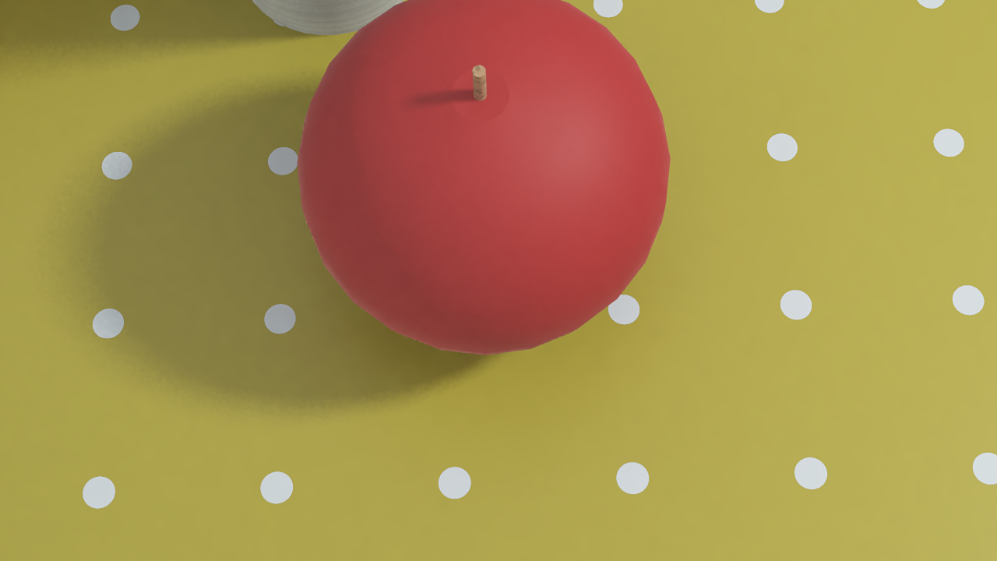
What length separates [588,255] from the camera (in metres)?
0.340

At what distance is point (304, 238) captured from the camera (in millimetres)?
402

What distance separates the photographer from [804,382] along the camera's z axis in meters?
0.388

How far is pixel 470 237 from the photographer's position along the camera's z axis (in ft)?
1.089

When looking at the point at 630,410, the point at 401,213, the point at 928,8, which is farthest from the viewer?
the point at 928,8

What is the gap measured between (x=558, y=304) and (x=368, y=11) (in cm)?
10.5

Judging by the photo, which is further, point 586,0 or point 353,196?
point 586,0

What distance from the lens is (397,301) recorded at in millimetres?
346

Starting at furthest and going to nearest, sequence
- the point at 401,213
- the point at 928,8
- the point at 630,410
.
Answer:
the point at 928,8 > the point at 630,410 > the point at 401,213

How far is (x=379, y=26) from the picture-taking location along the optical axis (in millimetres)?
351

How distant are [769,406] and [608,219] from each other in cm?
7.3

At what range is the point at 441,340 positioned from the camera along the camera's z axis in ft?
1.164

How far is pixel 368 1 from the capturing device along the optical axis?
15.96 inches

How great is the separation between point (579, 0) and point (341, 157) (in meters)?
0.106

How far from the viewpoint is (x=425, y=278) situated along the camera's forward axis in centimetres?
33.8

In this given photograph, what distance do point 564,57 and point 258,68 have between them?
0.344 feet

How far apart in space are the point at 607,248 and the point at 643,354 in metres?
0.055

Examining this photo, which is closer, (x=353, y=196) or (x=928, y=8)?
(x=353, y=196)

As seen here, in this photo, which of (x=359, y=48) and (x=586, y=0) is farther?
(x=586, y=0)

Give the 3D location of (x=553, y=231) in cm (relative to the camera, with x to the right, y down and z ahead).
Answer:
(1.1, -0.9, 33.4)

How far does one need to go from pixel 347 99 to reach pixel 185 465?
0.315 ft

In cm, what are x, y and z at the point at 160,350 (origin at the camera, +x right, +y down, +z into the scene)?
(-7.7, 1.6, 39.3)

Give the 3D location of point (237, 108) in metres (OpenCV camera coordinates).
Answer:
(-0.063, -0.041, 0.413)
